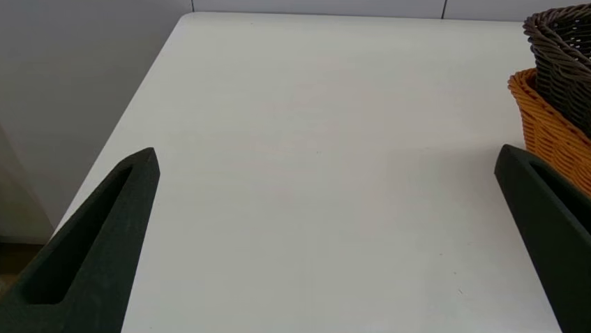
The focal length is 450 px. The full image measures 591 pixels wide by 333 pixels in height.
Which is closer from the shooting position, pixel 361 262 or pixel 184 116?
pixel 361 262

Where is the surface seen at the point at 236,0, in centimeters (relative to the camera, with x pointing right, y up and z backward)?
(-9.5, 26.6, -73.1)

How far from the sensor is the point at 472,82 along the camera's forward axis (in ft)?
1.922

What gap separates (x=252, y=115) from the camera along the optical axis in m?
0.508

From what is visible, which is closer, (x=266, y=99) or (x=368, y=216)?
(x=368, y=216)

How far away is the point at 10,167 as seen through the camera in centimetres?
98.1

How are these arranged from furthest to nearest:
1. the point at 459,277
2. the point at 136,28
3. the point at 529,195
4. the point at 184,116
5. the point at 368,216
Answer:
the point at 136,28
the point at 184,116
the point at 368,216
the point at 459,277
the point at 529,195

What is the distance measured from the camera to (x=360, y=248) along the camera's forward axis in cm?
36.4

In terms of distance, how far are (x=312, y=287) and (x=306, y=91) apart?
28.6 cm

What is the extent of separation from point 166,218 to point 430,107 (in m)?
0.330

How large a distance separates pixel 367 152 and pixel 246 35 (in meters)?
0.310

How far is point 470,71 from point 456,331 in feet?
1.327

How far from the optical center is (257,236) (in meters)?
0.371

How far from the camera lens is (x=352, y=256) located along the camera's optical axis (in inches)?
14.08

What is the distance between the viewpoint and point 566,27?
1.416 feet

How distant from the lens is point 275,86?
56.0cm

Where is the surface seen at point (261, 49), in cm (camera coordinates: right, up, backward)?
(-4.8, 16.4, -63.8)

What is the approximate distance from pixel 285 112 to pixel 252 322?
267 millimetres

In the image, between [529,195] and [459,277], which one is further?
[459,277]

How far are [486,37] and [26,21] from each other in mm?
749

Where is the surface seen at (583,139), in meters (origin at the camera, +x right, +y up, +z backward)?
(0.231, 0.021, -0.356)

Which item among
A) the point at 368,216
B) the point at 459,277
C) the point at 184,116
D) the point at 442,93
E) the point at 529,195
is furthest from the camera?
the point at 442,93

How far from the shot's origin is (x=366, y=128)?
0.495 meters
